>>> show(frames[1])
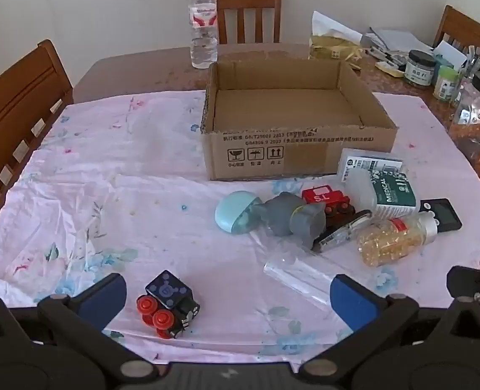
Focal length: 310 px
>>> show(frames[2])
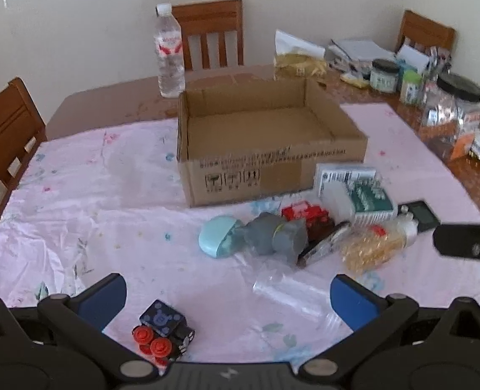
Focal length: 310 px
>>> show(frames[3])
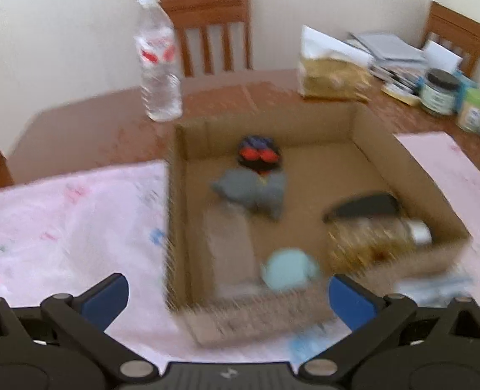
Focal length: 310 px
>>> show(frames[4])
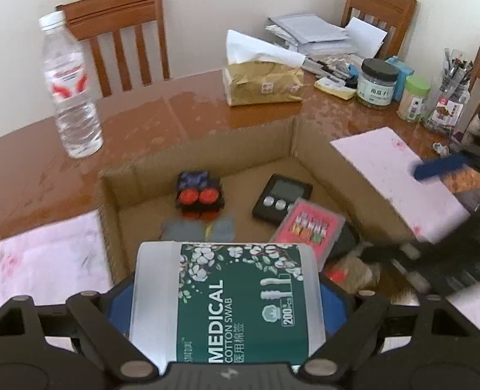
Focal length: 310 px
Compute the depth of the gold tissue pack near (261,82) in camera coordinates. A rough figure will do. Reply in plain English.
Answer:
The range from the camera to the gold tissue pack near (261,82) is 19 inches.
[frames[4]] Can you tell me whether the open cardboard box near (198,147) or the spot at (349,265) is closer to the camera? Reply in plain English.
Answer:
Between the spot at (349,265) and the open cardboard box near (198,147), the nearer to the camera turns out to be the spot at (349,265).
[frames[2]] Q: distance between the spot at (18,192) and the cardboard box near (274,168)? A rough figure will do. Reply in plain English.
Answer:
Measured point to point, the spot at (18,192) and the cardboard box near (274,168) are 17 inches apart.
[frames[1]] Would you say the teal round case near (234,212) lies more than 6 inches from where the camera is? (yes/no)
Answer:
Yes.
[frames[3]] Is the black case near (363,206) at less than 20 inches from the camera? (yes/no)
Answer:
Yes.
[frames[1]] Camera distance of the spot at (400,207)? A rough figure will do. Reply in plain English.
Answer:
The distance between the lens and the spot at (400,207) is 13 inches.
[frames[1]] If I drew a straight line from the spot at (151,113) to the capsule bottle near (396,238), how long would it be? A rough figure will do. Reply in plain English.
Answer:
The spot at (151,113) and the capsule bottle near (396,238) are 17 inches apart.
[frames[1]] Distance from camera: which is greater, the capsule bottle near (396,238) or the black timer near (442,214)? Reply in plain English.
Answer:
Of the capsule bottle near (396,238) and the black timer near (442,214), the one farther from the camera is the black timer.
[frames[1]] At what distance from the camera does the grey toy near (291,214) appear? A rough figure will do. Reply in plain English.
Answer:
The grey toy near (291,214) appears at a camera distance of 12 inches.
